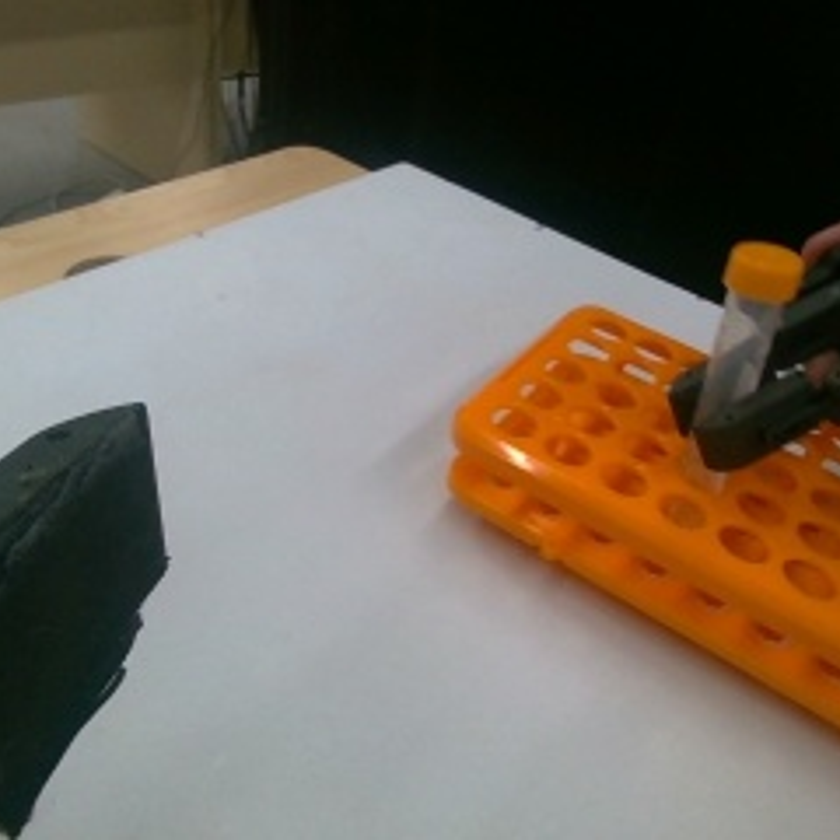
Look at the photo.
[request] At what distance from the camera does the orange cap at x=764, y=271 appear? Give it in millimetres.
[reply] around 228 millimetres
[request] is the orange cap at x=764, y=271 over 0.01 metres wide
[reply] yep
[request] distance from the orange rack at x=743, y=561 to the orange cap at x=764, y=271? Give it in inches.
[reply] around 3.7 inches
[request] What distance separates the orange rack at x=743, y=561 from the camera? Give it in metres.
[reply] around 0.249 metres
